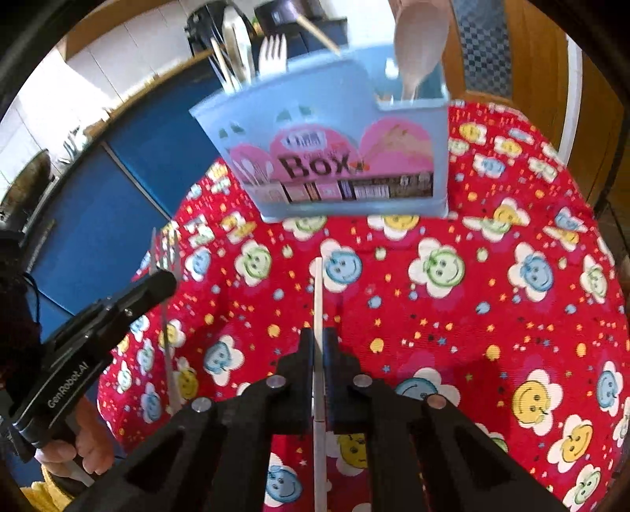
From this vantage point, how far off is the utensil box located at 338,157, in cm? around 15.2 cm
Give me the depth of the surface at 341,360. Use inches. around 3.8 in
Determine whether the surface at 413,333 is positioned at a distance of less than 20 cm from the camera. yes
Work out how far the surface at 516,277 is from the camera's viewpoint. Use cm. around 12.3 cm
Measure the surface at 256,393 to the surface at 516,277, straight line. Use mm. around 169 mm
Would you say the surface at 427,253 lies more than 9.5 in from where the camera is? no
